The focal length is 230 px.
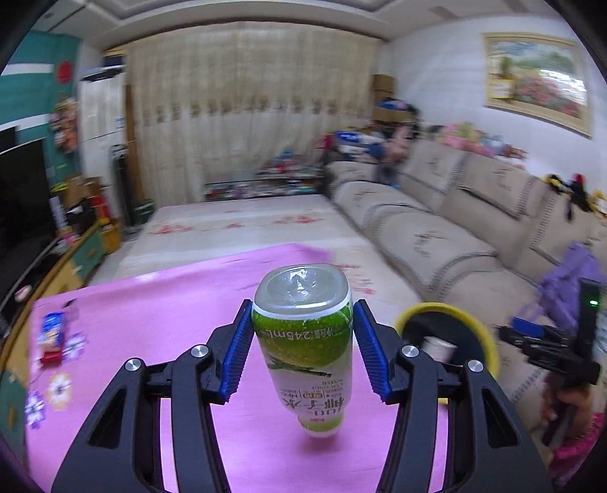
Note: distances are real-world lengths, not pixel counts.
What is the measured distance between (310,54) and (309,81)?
373 millimetres

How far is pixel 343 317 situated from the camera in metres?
0.098

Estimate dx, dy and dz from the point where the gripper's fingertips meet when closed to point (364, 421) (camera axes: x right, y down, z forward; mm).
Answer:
(69, 153, 67)

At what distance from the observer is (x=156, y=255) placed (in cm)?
140.2

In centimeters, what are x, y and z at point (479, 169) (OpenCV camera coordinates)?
(125.0, -57.0, 121.6)

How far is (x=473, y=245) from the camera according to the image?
1.039 meters

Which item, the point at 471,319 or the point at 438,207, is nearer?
the point at 471,319

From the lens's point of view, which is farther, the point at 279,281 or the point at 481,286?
the point at 481,286

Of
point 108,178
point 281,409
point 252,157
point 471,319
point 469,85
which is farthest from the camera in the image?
point 252,157

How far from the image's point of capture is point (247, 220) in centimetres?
190.0

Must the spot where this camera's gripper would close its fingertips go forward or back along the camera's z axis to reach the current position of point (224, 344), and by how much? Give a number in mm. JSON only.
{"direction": "back", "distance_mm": 53}

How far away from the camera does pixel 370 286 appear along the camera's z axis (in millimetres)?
1209

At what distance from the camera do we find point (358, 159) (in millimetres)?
2117

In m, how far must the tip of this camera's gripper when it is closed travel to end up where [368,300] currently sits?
1.066

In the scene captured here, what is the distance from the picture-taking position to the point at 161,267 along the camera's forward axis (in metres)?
1.276

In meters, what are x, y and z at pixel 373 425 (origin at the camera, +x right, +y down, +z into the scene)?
(0.079, 0.192, 0.192)

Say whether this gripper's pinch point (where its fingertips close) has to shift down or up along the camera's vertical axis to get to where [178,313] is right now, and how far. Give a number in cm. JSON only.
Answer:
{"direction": "down", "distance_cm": 6.2}

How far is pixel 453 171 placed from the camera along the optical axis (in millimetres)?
1460

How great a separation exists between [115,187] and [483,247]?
2.998 metres

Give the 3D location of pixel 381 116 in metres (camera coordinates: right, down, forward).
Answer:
(0.875, -1.467, 2.140)

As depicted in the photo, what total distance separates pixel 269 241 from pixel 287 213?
0.508m

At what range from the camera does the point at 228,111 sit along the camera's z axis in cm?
221.9

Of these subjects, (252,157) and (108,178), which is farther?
(252,157)

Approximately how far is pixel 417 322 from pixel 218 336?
1.397ft

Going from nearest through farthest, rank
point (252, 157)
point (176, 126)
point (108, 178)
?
point (108, 178) → point (176, 126) → point (252, 157)

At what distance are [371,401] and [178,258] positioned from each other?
1.471 metres

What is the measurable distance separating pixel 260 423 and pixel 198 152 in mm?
2778
